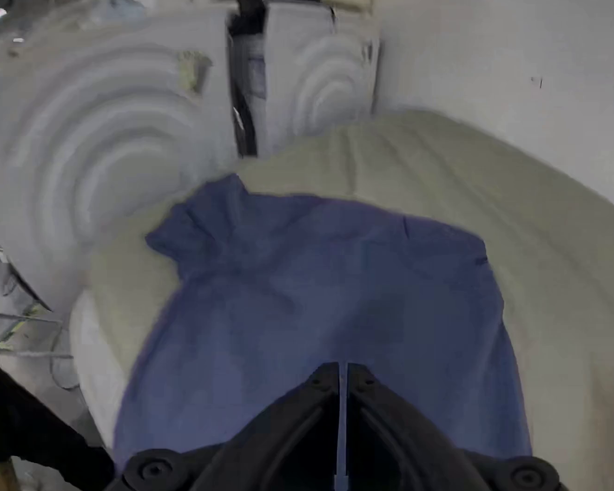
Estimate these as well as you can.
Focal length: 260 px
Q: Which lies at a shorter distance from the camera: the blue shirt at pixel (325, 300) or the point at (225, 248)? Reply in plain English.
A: The nearer one is the blue shirt at pixel (325, 300).
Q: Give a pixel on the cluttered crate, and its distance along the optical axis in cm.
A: I don't see any cluttered crate in this image.
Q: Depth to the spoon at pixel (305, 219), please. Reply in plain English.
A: I can't answer that: there isn't a spoon in the photo.
